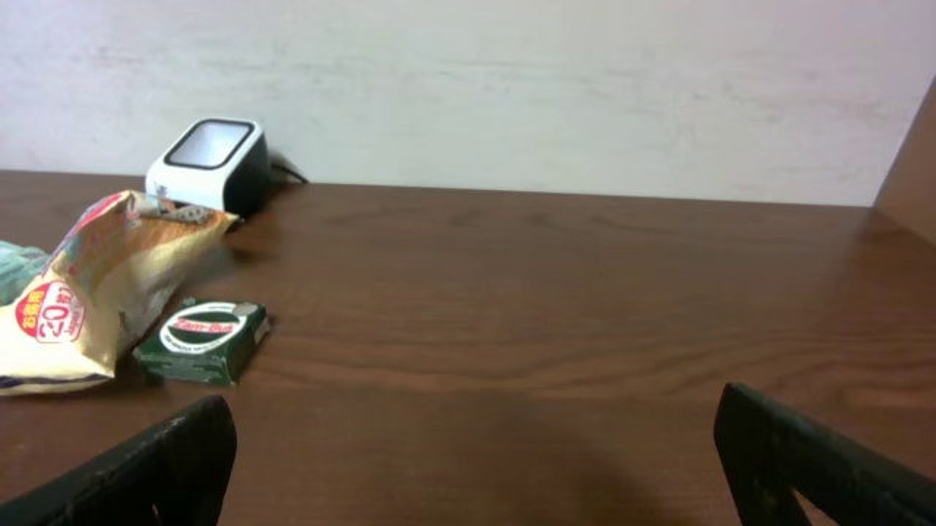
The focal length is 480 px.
Prompt: how far is the green ointment box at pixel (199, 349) off the gripper centerline, left or right?
Response: left 17.6 centimetres

Prompt: What is the forward (approach-axis) distance from the jaw tips to the green ointment box?
Response: about 18.7 centimetres

